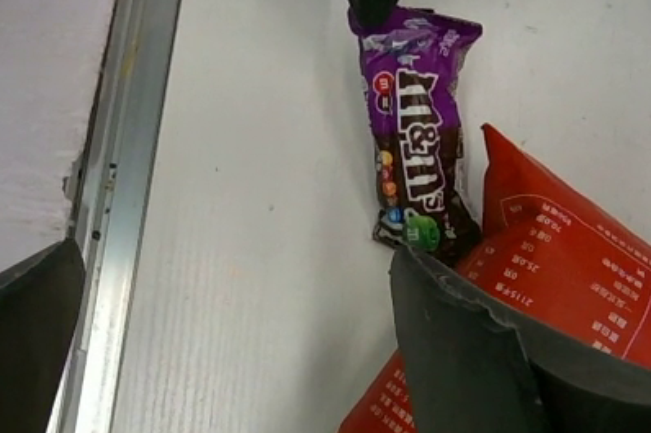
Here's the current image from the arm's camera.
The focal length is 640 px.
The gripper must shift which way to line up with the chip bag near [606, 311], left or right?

It's right for the chip bag near [606, 311].

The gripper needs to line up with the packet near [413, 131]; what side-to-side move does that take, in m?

0.077 metres to the right, approximately.

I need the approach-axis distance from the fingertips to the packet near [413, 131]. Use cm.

Approximately 13.2 centimetres.

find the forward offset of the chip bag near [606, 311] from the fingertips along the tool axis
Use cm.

The chip bag near [606, 311]: 3.2 centimetres.

